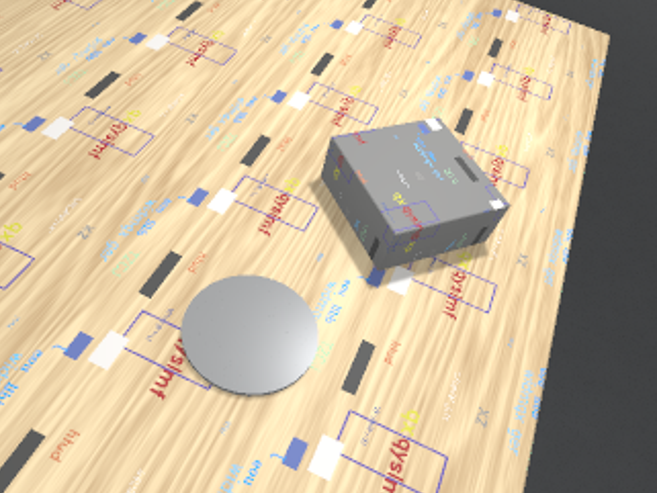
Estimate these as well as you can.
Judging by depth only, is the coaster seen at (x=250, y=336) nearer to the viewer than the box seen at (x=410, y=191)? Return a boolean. true
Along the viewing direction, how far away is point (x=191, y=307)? about 35.9 cm
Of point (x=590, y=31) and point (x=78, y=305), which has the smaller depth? point (x=78, y=305)
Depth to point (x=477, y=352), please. about 39.0 cm
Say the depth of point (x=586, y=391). about 126.8 cm
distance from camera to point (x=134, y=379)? about 32.3 cm
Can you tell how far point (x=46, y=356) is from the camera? about 31.9 cm
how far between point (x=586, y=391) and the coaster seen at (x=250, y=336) about 114.6 cm
